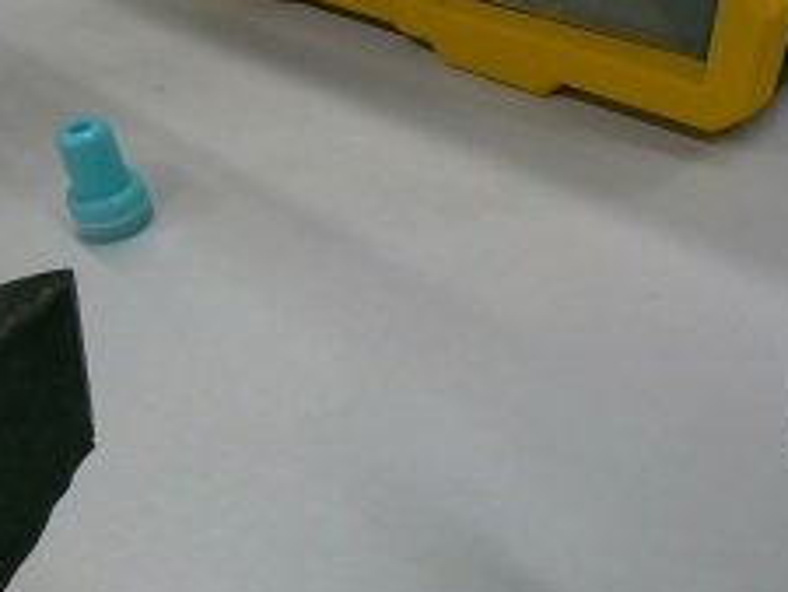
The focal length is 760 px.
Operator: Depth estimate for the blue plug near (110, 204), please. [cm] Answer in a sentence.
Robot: The distance from the camera to the blue plug near (110, 204) is 24.4 centimeters.
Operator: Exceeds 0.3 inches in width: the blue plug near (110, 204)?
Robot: yes
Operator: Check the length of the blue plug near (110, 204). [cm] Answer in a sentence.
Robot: At its longest, the blue plug near (110, 204) measures roughly 3.9 centimeters.
